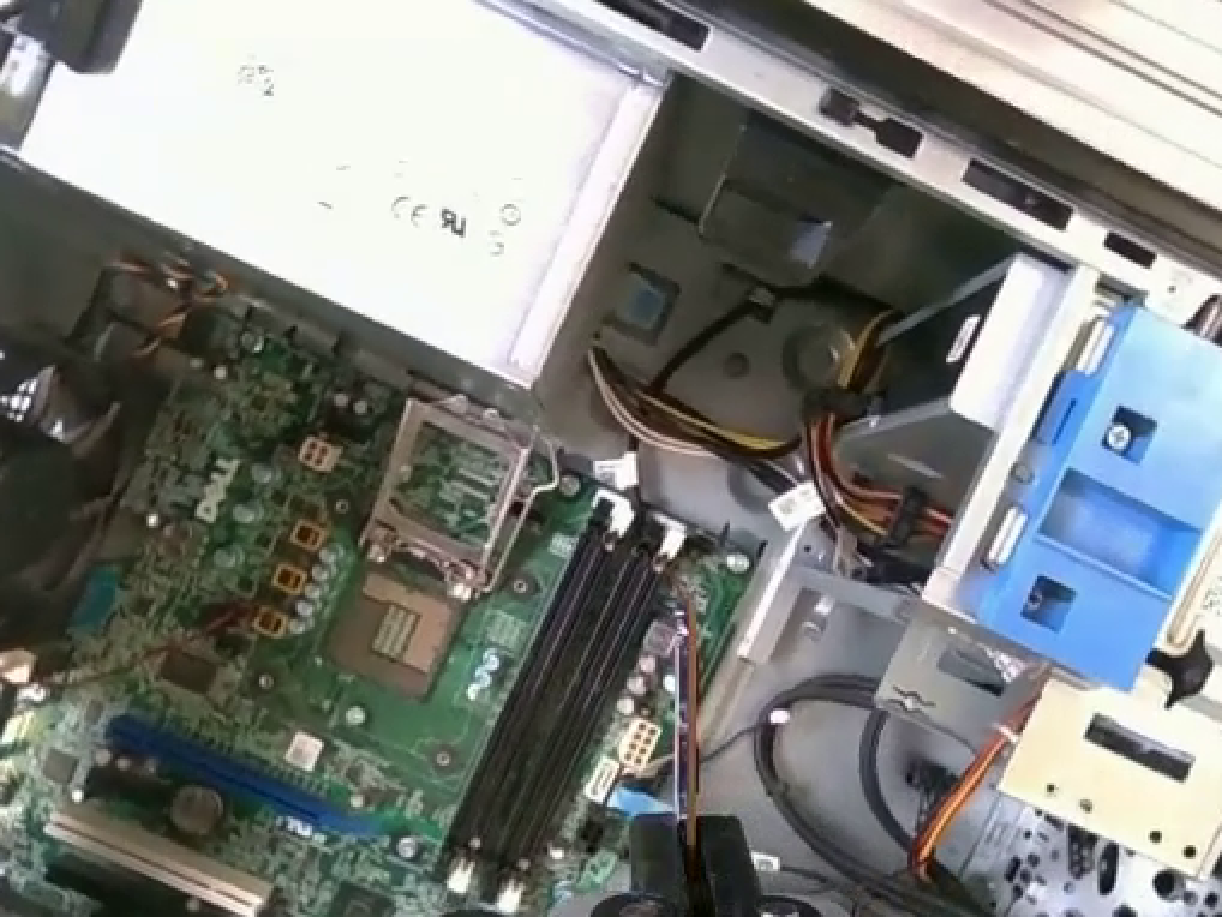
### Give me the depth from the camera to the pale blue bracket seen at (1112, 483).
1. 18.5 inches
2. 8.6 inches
2. 8.6 inches

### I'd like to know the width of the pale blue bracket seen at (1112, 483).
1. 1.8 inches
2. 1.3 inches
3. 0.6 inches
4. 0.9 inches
1. 1.8 inches

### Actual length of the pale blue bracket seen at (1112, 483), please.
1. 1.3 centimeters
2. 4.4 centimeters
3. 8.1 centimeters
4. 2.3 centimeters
3. 8.1 centimeters

